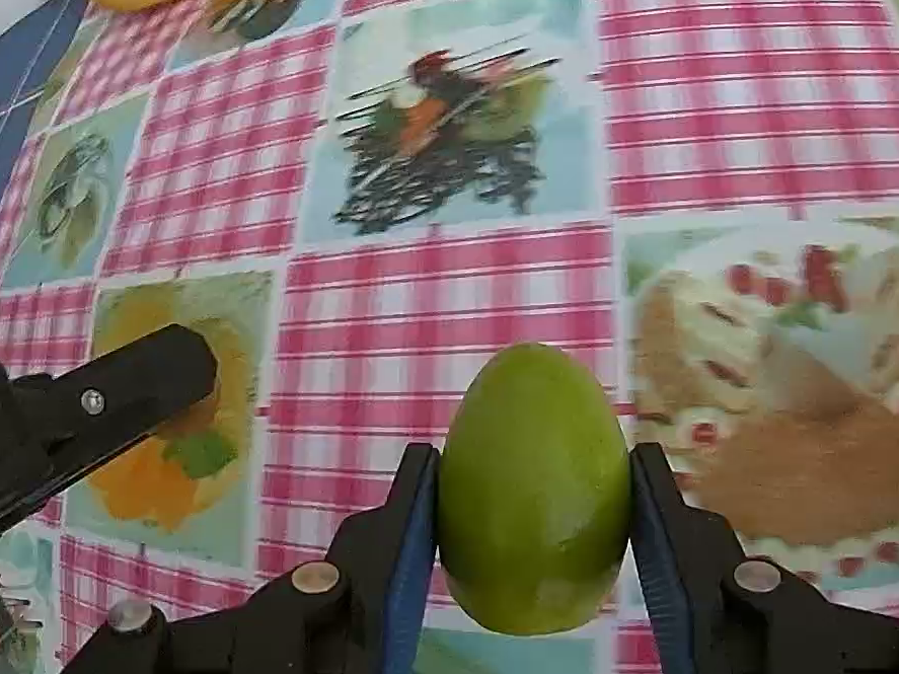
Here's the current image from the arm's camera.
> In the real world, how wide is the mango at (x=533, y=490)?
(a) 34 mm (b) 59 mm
a
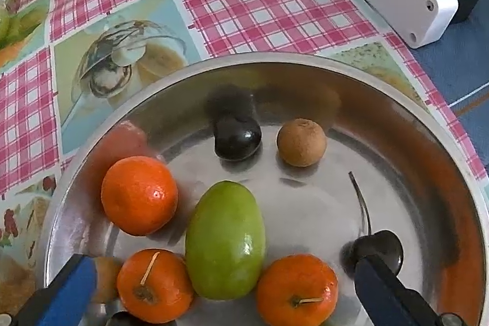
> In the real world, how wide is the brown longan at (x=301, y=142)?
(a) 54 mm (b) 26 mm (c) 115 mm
b
